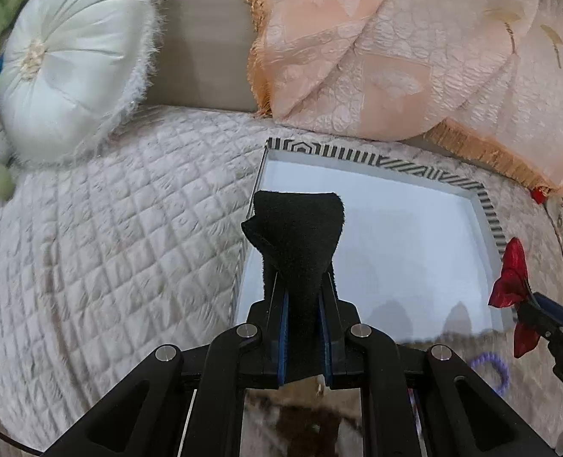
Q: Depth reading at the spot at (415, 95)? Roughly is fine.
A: 31 cm
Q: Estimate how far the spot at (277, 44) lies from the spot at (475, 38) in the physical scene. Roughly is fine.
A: 30 cm
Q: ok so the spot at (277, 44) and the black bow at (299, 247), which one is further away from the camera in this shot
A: The spot at (277, 44)
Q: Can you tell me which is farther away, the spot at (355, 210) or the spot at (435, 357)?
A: The spot at (355, 210)
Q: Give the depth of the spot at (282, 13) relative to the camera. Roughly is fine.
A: 26 cm
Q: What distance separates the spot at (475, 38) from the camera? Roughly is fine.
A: 23 cm
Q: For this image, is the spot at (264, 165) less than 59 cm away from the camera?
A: Yes
